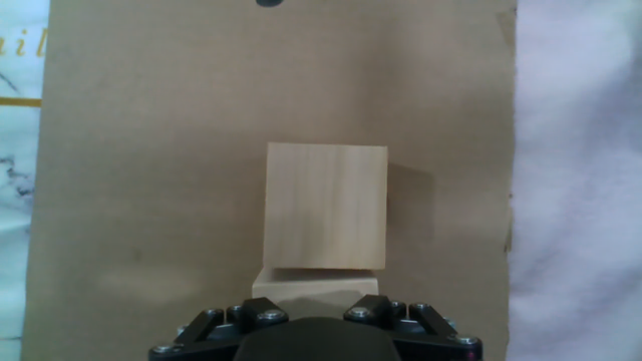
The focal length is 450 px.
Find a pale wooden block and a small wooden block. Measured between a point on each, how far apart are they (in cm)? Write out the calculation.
Pale wooden block: pixel (313, 292), depth ≈ 18.2 cm
Small wooden block: pixel (326, 178), depth ≈ 21.7 cm
Offset across the image ≈ 4.6 cm
Depth offset = 21.7 - 18.2 = 3.5 cm
Straight-line distance = √(offset across the image² + depth offset²) = √(4.6² + 3.5²) = 5.8 cm
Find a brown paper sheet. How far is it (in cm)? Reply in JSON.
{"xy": [188, 80], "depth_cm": 27.8}
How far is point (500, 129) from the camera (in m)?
0.29
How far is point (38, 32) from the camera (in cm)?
27.9
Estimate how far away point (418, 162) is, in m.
0.28
